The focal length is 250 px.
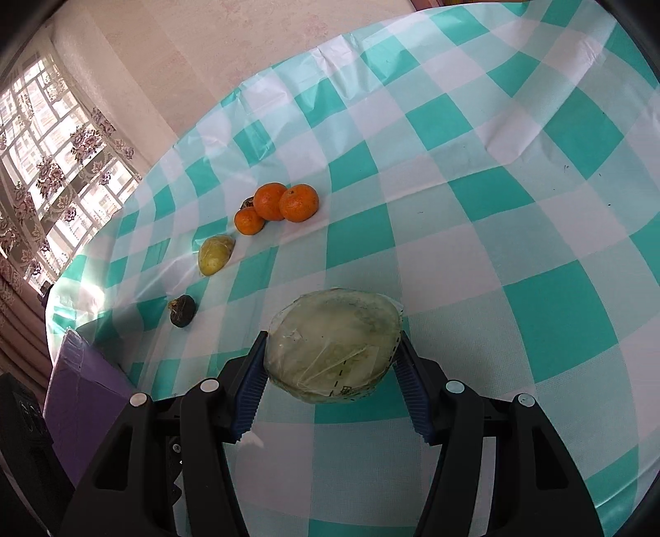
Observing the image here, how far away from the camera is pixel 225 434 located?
0.06 m

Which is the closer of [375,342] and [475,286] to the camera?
[375,342]

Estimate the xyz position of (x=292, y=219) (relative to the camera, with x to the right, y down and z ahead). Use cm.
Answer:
(-4.0, -5.4, 25.0)

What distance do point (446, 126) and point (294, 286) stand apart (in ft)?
0.71

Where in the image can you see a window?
[45, 153]

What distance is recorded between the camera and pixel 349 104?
0.885 feet

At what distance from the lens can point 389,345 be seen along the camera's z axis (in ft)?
0.32

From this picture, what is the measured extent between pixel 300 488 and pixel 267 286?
0.16 meters

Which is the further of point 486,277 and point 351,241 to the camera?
point 351,241

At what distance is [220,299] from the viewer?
0.25 m

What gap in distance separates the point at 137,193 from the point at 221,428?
54.0 centimetres

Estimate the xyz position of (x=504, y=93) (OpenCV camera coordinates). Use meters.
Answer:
(0.169, -0.178, 0.158)

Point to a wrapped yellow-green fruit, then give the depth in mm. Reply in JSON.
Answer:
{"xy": [215, 255], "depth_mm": 289}

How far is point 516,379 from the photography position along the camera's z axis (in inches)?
3.37

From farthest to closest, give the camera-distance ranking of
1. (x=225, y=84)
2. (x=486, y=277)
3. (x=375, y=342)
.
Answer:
(x=225, y=84) → (x=486, y=277) → (x=375, y=342)

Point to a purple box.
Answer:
(83, 388)

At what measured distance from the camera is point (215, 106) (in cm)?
29.5

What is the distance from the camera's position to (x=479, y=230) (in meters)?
0.14

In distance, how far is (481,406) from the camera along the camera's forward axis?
0.201 feet

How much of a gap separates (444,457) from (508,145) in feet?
0.77
